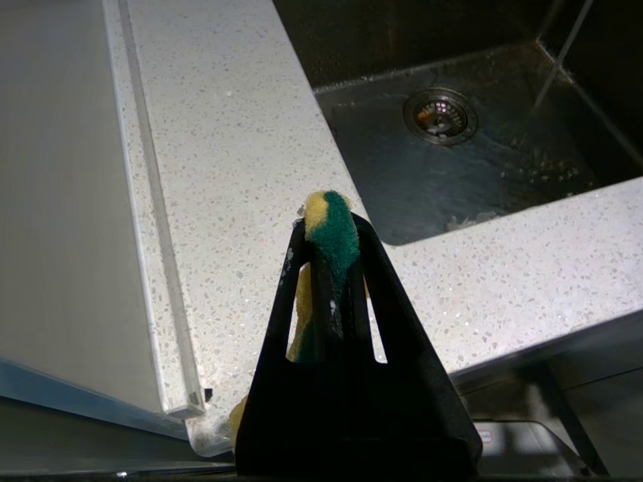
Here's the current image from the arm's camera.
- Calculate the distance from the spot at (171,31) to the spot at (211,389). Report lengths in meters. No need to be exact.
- Measured point to point, the spot at (171,31) and the spot at (211,389) are 0.38 meters apart.
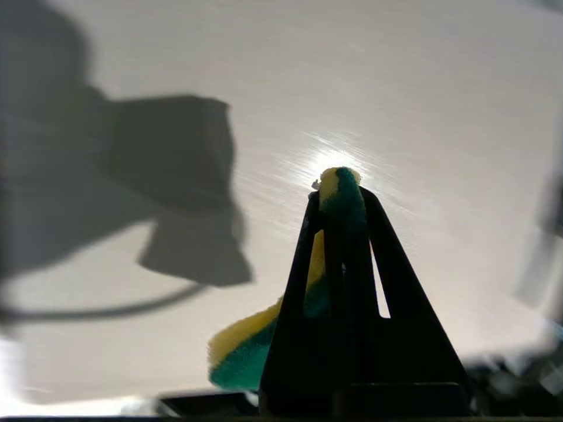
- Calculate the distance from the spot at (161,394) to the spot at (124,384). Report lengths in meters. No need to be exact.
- Measured point to point, the spot at (161,394) and the spot at (124,384) are 0.03 meters apart.
